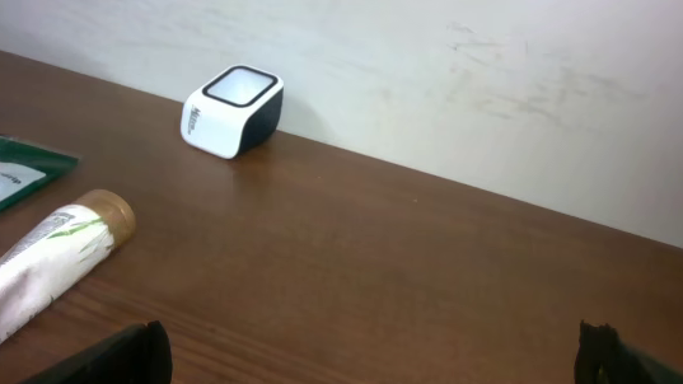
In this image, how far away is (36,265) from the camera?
0.263m

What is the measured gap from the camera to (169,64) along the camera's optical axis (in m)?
0.651

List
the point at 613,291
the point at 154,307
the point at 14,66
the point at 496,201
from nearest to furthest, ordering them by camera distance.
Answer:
the point at 154,307 → the point at 613,291 → the point at 496,201 → the point at 14,66

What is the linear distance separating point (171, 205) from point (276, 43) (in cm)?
29.4

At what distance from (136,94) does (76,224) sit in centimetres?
42.4

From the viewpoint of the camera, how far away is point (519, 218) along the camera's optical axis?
55.7 cm

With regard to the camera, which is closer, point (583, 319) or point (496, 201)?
point (583, 319)

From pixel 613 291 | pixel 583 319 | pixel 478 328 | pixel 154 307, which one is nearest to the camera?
pixel 154 307

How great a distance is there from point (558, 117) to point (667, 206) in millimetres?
207

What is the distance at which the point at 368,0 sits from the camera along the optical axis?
541mm

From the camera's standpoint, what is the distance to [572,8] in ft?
1.591

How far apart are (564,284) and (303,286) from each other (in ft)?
0.954

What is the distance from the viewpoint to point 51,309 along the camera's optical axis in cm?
28.9

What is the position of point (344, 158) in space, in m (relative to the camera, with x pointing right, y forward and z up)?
(0.005, 0.609, 0.049)

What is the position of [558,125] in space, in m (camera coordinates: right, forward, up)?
(0.296, 0.547, 0.091)

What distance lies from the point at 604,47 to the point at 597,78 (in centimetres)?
3.7

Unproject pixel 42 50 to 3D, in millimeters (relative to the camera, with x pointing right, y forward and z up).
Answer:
(-487, 696, 231)

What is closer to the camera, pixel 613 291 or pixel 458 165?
pixel 613 291

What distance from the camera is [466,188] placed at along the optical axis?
23.79 inches

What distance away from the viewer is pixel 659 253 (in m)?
0.548

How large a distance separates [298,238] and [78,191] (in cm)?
22.0

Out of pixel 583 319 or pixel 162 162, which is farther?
pixel 162 162

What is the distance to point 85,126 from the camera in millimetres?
534
